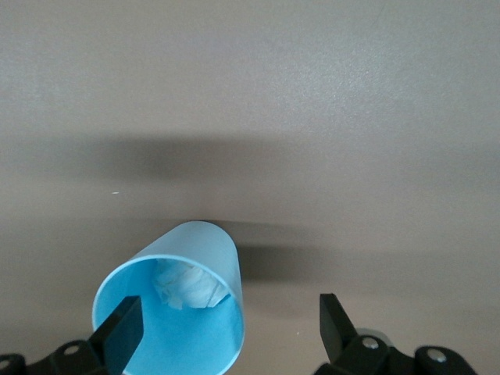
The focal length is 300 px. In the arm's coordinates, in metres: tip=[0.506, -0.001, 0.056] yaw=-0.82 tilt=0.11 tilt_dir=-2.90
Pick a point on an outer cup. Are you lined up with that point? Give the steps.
Outer cup: at (188, 340)
Spot straight below the gripper: (239, 258)
Gap right in the picture ≈ -0.029 m
Gap up in the picture ≈ -0.034 m
Picture right, in the arm's axes = (cos(yaw), sin(yaw)) = (cos(-0.82), sin(-0.82)) = (0.682, -0.731)
Picture up, in the arm's axes = (-sin(yaw), cos(yaw)) = (0.731, 0.682)
Move = gap right × picture right + gap up × picture up = -0.029 × (0.682, -0.731) + (-0.034) × (0.731, 0.682) = (-0.045, -0.002) m
Goal = tip + move = (0.506, -0.001) + (-0.045, -0.002) = (0.461, -0.003) m
Length of the move = √((-0.045)² + (-0.002)²) = 0.045 m
Lined up (within 0.02 m)? 0.045 ≥ 0.02, so no
